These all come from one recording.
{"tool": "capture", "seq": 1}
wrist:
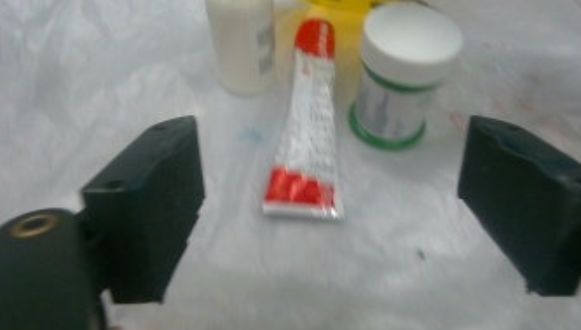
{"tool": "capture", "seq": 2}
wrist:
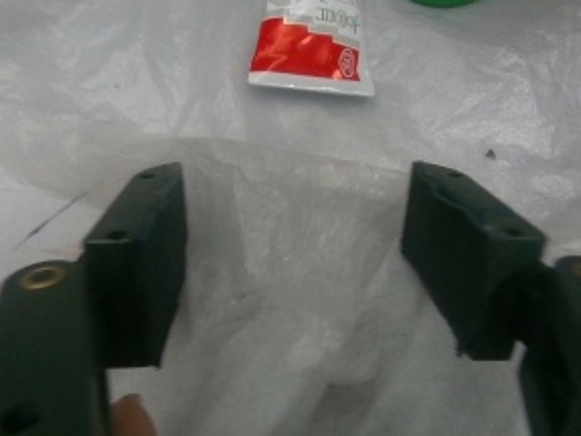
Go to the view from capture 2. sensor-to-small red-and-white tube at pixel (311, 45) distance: 118 mm
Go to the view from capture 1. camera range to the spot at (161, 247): 82 mm
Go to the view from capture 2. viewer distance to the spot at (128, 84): 120 mm
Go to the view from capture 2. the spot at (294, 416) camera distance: 89 mm
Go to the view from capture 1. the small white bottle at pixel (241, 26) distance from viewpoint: 173 mm
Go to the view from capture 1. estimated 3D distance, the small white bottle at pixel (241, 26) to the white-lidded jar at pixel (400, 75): 76 mm
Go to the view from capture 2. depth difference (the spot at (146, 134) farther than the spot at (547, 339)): 49 mm
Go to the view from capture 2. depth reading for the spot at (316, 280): 101 mm
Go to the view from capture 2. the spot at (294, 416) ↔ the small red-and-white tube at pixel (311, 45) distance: 91 mm
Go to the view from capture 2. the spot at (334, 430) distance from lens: 89 mm
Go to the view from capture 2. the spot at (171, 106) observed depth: 118 mm
